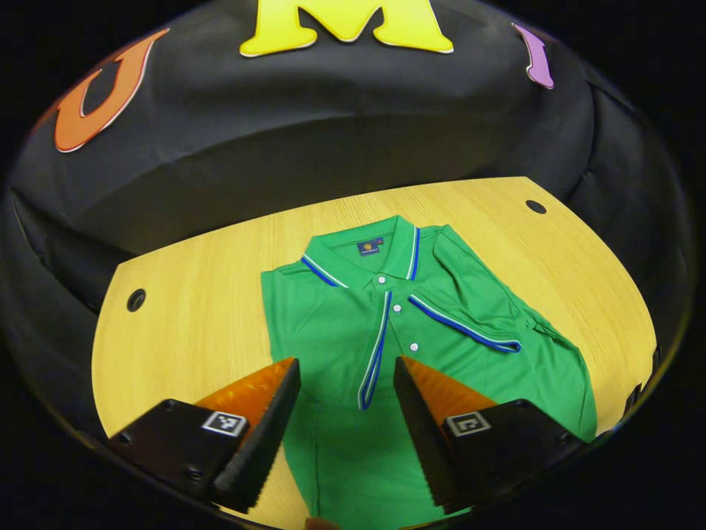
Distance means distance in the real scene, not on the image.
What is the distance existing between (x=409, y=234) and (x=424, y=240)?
0.025 meters

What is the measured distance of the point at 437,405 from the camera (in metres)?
0.082

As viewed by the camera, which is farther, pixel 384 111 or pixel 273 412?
pixel 384 111

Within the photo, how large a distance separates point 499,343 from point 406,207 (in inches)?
11.56

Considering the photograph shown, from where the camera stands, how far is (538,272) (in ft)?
0.872

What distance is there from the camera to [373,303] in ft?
0.862

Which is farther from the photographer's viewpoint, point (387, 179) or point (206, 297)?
point (387, 179)

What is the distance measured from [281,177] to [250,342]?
294 millimetres

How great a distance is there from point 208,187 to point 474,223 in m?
0.454

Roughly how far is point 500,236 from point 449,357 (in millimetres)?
243

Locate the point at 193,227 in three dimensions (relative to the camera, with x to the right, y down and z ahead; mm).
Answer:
(-312, -85, 379)

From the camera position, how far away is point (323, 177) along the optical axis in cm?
38.2

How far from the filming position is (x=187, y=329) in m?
0.254

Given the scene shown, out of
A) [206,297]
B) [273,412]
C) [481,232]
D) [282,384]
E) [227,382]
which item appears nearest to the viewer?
[273,412]

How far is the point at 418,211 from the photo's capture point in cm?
38.9

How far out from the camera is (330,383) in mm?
200

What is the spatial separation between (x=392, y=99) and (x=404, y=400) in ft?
1.368

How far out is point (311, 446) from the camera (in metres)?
0.153

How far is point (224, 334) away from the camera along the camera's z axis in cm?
24.8

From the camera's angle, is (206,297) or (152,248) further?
(152,248)

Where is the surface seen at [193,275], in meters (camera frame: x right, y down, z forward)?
(-0.265, 0.018, 0.325)

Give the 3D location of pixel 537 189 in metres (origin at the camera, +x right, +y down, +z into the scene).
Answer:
(0.468, -0.222, 0.431)

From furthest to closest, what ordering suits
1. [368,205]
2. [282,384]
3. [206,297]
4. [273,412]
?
[368,205], [206,297], [282,384], [273,412]
